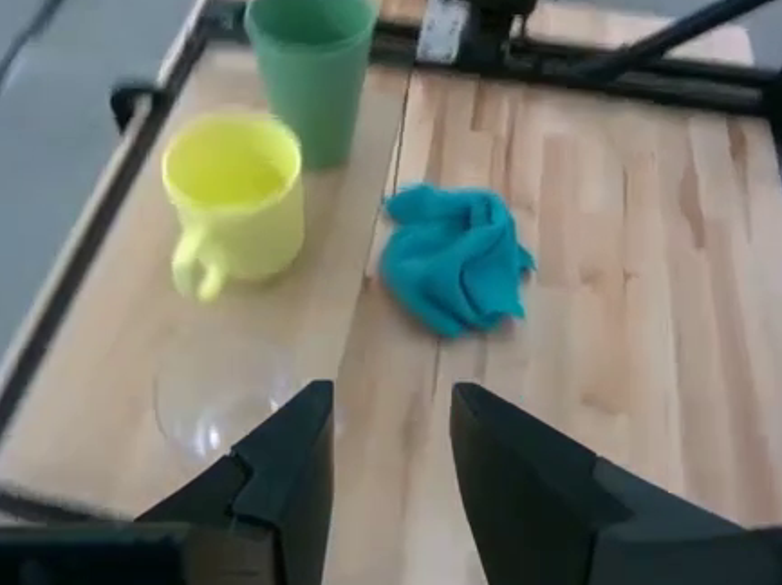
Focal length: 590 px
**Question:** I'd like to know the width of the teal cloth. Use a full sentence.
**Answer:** Measured across, the teal cloth comes to 0.156 m.

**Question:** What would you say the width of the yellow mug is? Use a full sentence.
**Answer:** The estimated width of the yellow mug is 0.079 m.

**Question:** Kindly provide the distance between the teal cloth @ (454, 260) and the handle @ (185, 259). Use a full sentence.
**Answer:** The Euclidean distance from the teal cloth @ (454, 260) to the handle @ (185, 259) measures 0.278 m.

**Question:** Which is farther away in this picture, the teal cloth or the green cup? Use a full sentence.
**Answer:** Checking the teal cloth against the green cup, the farther from the camera turns out to be the teal cloth.

